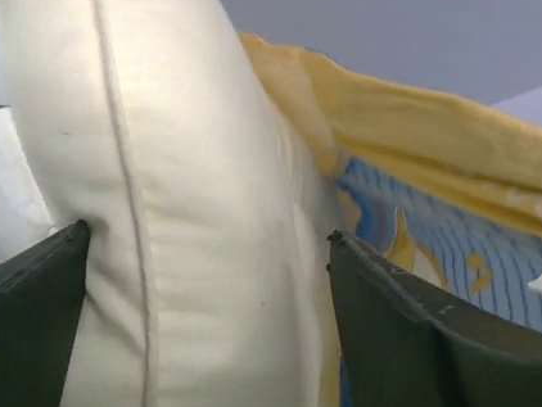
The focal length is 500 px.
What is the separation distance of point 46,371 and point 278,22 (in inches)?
25.24

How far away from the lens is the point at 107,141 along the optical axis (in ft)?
0.443

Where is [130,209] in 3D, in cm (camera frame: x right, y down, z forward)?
(-3.9, 0.2, 13.7)

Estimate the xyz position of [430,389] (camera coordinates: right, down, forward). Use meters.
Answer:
(0.024, 0.028, 0.079)

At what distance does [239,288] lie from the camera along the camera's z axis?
0.145m

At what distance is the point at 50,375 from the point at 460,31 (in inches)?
28.76

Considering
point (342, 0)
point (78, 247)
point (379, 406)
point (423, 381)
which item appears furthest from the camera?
point (342, 0)

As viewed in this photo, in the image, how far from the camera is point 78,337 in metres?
0.139

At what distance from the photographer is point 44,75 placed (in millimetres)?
137

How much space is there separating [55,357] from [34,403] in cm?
1.4

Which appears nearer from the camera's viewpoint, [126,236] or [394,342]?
[394,342]

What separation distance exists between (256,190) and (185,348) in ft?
0.162

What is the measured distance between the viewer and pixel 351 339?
0.129m

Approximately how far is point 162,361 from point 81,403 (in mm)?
25

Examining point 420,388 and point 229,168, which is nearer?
point 420,388

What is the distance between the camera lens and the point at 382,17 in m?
0.678

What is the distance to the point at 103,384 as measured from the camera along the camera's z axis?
136mm

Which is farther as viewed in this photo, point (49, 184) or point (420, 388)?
point (49, 184)

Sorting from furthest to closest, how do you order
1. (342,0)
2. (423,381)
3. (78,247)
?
(342,0), (78,247), (423,381)

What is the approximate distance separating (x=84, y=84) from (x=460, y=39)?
703 mm

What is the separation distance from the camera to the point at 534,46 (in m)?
0.746

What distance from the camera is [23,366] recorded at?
0.331ft

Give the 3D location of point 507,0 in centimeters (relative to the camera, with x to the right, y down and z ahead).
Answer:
(30.3, -26.1, 65.4)
